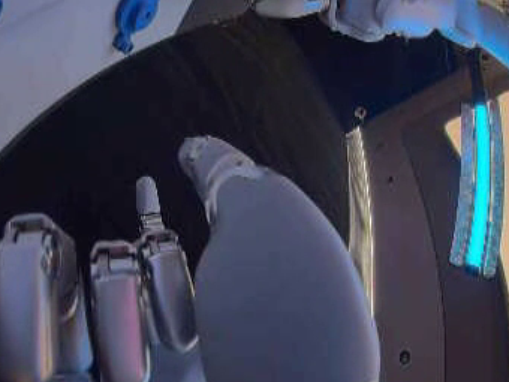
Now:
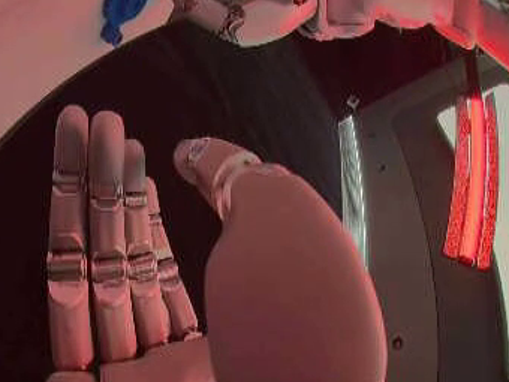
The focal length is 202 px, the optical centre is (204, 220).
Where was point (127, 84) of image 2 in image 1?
[138, 93]
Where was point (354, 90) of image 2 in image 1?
[361, 102]
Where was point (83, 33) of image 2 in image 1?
[95, 42]
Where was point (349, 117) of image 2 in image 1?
[357, 128]
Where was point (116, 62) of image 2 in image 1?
[127, 71]
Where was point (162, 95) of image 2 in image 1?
[171, 104]
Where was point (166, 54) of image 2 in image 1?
[176, 65]
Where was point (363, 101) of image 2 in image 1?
[370, 112]
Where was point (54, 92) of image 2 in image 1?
[67, 97]
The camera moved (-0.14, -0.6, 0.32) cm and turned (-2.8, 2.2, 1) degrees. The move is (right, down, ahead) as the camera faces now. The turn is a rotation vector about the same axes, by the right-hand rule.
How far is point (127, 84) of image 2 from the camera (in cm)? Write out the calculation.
Same point in image 1: (138, 93)
Lens distortion: too large to triangulate
Estimated depth ≈ 24.0 cm
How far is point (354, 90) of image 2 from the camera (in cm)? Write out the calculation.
Same point in image 1: (361, 102)
Lens distortion: too large to triangulate
Estimated depth ≈ 191.1 cm
